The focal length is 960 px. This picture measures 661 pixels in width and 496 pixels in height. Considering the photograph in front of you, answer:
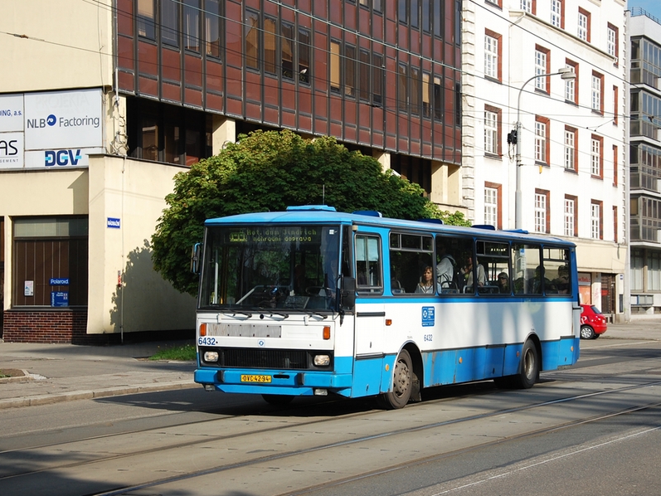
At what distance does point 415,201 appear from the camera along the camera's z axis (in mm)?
27184

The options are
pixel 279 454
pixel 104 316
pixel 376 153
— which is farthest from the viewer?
pixel 376 153

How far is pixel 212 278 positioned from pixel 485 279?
539 centimetres

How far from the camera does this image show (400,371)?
14.0m

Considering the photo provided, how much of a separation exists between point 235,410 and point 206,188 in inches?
484

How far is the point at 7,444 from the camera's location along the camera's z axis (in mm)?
11014

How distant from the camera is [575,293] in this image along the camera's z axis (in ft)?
65.3

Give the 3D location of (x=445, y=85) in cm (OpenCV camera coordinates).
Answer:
(536, -754, 4448)

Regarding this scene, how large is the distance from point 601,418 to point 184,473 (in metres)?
6.31

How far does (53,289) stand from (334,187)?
10.9 meters

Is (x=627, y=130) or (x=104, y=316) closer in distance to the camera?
(x=104, y=316)

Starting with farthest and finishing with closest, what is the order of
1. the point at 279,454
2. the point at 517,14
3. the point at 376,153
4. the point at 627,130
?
1. the point at 627,130
2. the point at 517,14
3. the point at 376,153
4. the point at 279,454

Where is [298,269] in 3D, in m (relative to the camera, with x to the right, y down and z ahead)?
(-0.43, 0.28, 12.77)

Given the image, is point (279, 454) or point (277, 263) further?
point (277, 263)

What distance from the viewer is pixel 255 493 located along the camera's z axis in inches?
311

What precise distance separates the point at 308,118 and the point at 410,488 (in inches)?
1124

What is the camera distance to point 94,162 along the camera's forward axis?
29165 millimetres

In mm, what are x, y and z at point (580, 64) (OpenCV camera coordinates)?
(14646, -10743, 55835)

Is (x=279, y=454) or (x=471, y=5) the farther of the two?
(x=471, y=5)

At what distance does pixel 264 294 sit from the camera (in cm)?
1288

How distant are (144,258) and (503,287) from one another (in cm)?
1615

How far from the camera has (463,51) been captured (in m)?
45.6

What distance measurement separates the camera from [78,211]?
30.0 meters
